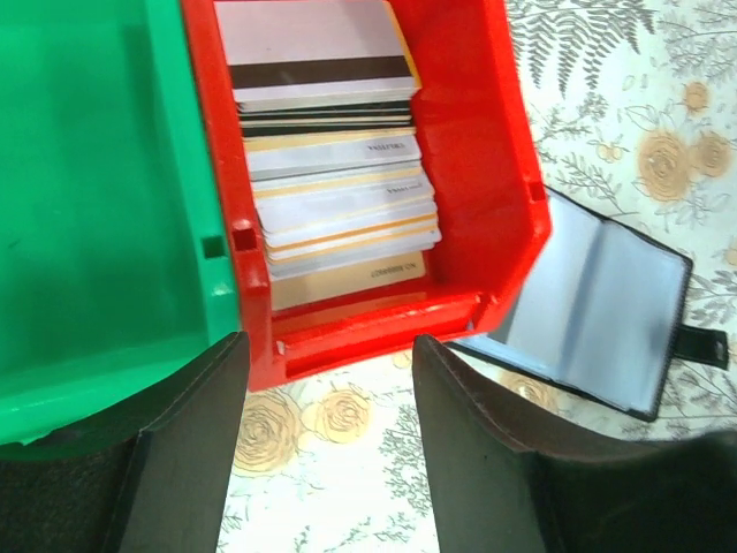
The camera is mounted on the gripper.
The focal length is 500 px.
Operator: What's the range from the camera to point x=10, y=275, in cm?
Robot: 19.8
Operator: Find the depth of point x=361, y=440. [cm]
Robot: 24.5
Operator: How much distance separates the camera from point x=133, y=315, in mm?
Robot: 213
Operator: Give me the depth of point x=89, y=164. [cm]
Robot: 21.0
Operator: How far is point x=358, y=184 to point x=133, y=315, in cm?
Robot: 12.0
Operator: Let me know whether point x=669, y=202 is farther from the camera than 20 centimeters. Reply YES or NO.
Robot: YES
